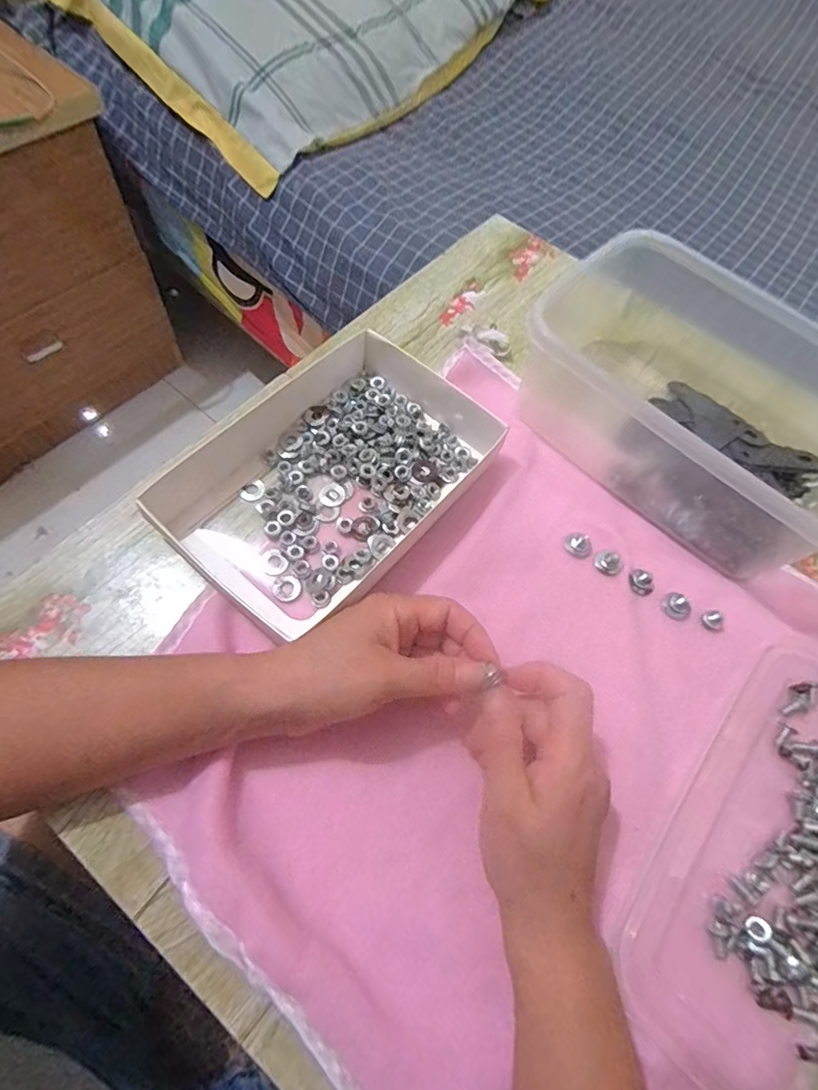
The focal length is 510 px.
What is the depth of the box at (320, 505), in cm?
35.0
